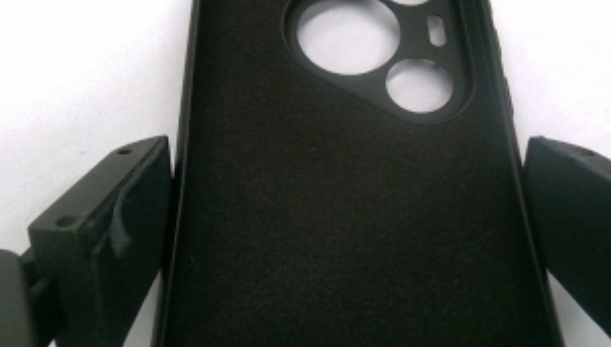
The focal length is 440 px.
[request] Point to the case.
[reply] <327, 116>
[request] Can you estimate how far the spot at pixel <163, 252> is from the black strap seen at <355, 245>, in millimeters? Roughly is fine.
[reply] not in frame
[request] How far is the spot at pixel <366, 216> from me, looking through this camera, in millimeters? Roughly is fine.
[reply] 86
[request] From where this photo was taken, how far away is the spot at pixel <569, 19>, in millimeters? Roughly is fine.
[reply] 130
